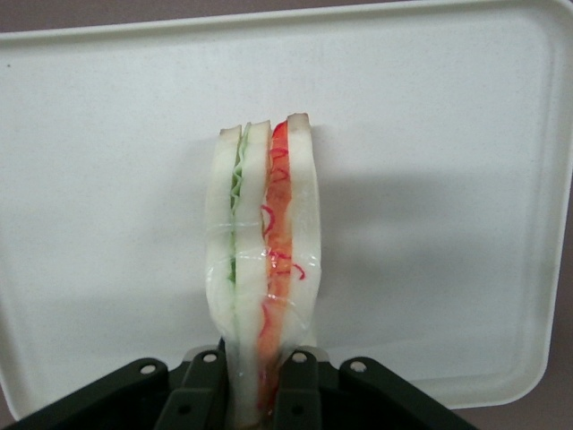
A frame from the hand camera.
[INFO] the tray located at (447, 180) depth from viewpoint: 21.8 cm
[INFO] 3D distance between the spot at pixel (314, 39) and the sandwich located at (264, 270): 13.9 cm
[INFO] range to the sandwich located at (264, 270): 13.2 cm
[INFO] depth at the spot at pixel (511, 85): 20.4 cm
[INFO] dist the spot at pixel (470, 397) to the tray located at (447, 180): 16.7 cm
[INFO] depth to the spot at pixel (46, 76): 19.8 cm
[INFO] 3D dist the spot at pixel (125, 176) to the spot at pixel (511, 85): 23.9 cm
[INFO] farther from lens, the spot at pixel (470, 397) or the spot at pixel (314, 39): The spot at pixel (470, 397)
